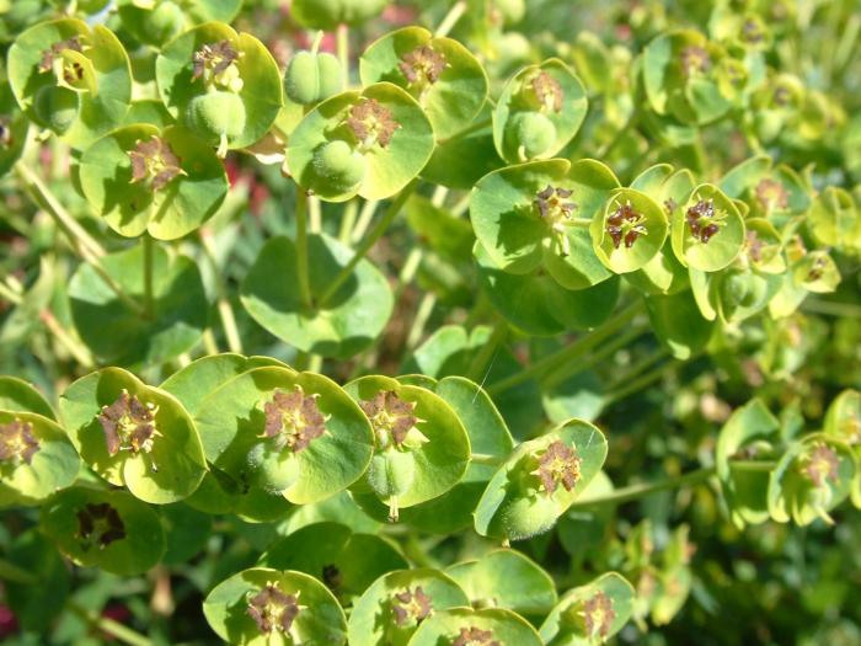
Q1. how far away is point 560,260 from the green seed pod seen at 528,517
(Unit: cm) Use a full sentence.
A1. The distance from the green seed pod seen at 528,517 to point 560,260 is 3.1cm.

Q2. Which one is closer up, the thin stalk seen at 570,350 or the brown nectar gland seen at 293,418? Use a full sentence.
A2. Of the thin stalk seen at 570,350 and the brown nectar gland seen at 293,418, nearest the camera position is the brown nectar gland.

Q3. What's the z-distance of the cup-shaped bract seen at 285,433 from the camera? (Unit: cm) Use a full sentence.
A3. Relative to the camera, the cup-shaped bract seen at 285,433 sits at a depth of 16.4cm.

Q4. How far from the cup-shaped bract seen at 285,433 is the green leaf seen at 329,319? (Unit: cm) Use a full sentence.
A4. The green leaf seen at 329,319 and the cup-shaped bract seen at 285,433 are 3.9cm apart.

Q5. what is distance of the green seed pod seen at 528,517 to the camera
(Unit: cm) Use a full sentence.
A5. In camera coordinates, the green seed pod seen at 528,517 has a depth of 16.8cm.

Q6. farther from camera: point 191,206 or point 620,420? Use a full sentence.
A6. From the camera's viewpoint, the farther of point 191,206 and point 620,420 is point 620,420.

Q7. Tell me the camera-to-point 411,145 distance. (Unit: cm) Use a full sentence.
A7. Measured from the camera, point 411,145 is 17.7cm away.

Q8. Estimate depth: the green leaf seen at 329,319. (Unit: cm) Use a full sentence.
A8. The camera is separated from the green leaf seen at 329,319 by 20.1cm.

